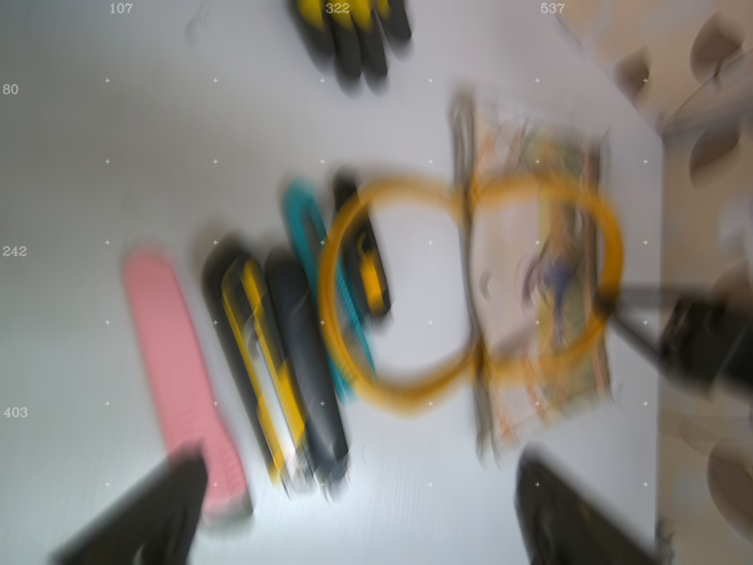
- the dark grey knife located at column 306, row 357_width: 28 mm
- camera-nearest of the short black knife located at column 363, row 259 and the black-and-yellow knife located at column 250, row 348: The black-and-yellow knife
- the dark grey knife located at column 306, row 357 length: 162 mm
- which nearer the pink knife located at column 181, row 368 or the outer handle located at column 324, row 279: The pink knife
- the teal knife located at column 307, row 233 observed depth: 224 mm
